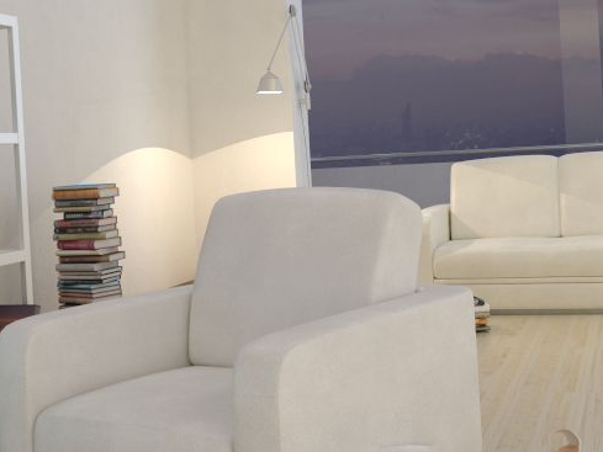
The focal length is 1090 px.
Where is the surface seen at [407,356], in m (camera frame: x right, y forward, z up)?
(0.25, 2.59, -0.30)

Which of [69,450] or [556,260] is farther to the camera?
[556,260]

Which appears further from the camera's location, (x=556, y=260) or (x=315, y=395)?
(x=556, y=260)

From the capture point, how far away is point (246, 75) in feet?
22.9

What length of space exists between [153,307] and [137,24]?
3.71 meters

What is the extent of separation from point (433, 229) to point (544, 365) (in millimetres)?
1634

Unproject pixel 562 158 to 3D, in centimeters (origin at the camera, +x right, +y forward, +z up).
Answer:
(156, 659, 41)

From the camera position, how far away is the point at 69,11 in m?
5.61

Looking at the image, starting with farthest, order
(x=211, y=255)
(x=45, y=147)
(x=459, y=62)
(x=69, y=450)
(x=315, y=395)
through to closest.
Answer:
1. (x=459, y=62)
2. (x=45, y=147)
3. (x=211, y=255)
4. (x=69, y=450)
5. (x=315, y=395)

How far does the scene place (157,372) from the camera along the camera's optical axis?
303 cm

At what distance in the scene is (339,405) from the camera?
236cm

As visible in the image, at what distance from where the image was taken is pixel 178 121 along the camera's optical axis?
6.95 meters

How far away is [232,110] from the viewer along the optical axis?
7024mm

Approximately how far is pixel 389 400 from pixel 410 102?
12155mm

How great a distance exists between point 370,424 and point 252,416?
335 millimetres

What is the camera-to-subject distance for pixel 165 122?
22.2 ft

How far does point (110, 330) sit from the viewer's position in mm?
2889

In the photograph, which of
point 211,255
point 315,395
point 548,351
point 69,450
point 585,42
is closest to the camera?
point 315,395

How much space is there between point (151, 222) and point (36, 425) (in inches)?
153

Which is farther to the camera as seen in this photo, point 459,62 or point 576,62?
point 459,62

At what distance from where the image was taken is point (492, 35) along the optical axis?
48.9 ft

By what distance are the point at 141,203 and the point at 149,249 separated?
0.29 metres

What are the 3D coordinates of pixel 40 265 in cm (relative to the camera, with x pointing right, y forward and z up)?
(-127, 529, -19)
